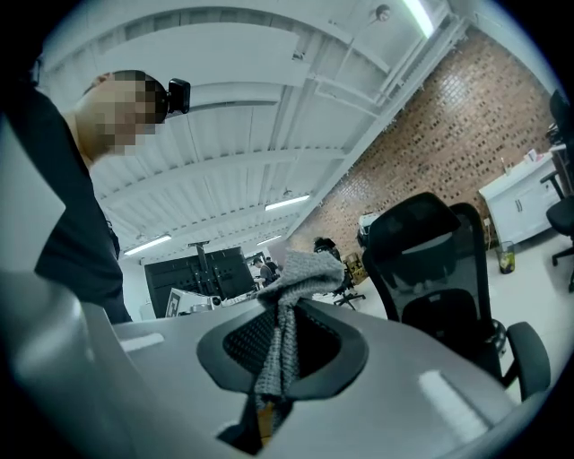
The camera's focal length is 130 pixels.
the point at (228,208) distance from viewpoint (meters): 2.91
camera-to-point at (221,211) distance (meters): 2.88
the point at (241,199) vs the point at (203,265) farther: point at (241,199)
